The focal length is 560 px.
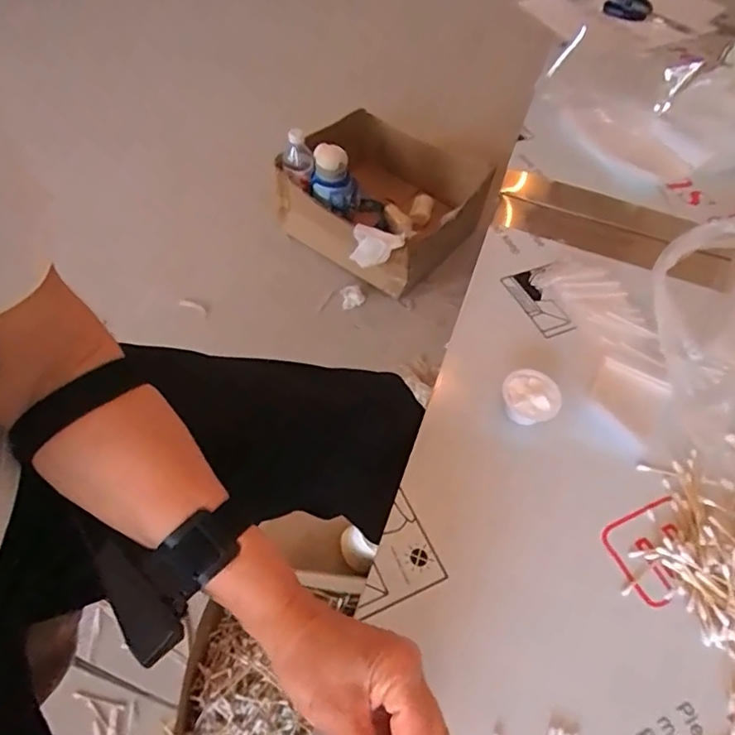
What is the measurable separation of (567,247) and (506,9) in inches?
29.99

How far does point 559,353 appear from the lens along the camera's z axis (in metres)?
0.586

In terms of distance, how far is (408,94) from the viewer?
1.418 meters

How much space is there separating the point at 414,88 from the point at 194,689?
135.7 cm

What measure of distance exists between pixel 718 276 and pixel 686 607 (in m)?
0.454

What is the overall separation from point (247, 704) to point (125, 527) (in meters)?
0.513

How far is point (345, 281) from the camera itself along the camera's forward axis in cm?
122.6

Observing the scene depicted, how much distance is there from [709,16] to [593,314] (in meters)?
0.943

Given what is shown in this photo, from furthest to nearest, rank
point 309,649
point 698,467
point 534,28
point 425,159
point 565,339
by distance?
point 425,159
point 534,28
point 565,339
point 698,467
point 309,649

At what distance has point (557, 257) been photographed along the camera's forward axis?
0.662 m

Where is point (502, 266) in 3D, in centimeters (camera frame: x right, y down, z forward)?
(15.6, -11.8, 64.4)

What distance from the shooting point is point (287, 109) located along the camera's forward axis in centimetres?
167.8

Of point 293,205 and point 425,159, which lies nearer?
point 293,205

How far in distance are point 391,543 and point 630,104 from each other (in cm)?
77.0

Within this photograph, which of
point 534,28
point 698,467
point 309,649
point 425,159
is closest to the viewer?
point 309,649

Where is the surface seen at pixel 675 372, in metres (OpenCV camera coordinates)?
(0.313, 0.005, 0.565)

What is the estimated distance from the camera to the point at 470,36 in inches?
49.65

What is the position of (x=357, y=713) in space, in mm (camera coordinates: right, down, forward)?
(-5, 181, 291)

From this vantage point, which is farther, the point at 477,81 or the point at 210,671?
the point at 477,81

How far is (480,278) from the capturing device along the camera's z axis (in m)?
0.630

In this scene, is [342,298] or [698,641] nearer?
[698,641]

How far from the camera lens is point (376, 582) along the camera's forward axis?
0.433m

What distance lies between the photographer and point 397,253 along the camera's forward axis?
1097 mm
